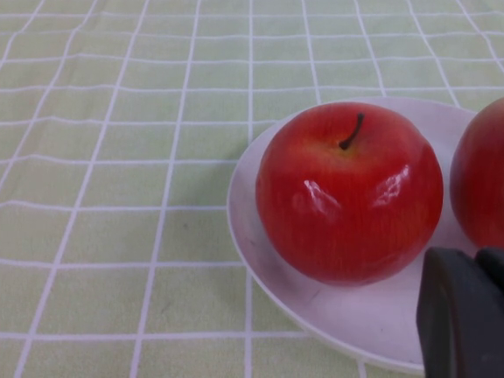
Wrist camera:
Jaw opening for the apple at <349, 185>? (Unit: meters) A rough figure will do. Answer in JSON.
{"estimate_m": 0.08}

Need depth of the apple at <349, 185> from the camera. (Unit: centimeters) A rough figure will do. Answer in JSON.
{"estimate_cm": 21}

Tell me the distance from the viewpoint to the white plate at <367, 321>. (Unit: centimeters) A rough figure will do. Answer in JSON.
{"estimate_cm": 24}

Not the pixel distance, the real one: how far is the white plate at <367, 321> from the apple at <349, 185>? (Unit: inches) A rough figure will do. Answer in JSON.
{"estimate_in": 3}

